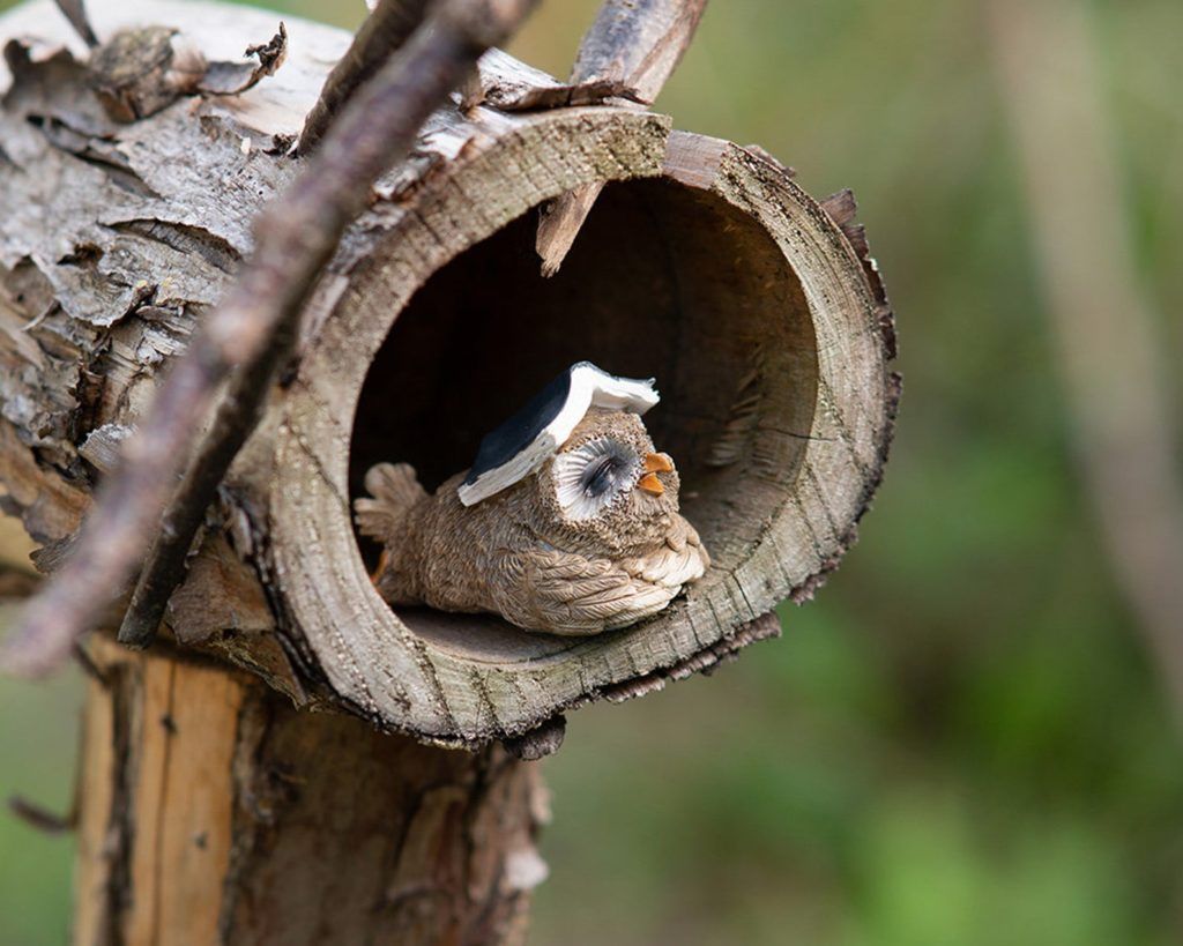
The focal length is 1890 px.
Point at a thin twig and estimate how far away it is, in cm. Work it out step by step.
Pixel: (196, 497)
Edges: (126, 643), (289, 321)
Apparent size = √((289 − 126)² + (643 − 321)²) = 361 px
Actual size ≈ 6.9 cm
Depth = focal length × actual size / apparent size = 1890 × 6.9 / 361 = 36.1 cm
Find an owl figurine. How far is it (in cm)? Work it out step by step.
Pixel: (543, 518)
Edges: (384, 550), (675, 490)
Apparent size = √((675 − 384)² + (550 − 490)²) = 297 px
Actual size ≈ 6.6 cm
Depth = focal length × actual size / apparent size = 1890 × 6.6 / 297 = 42.0 cm
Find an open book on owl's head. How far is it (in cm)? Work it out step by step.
Pixel: (549, 426)
Edges: (459, 490), (650, 379)
Apparent size = √((650 − 459)² + (490 − 379)²) = 221 px
Actual size ≈ 4.9 cm
Depth = focal length × actual size / apparent size = 1890 × 4.9 / 221 = 41.9 cm
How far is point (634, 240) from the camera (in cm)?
47.0
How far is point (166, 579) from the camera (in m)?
0.379
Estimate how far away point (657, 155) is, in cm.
39.8
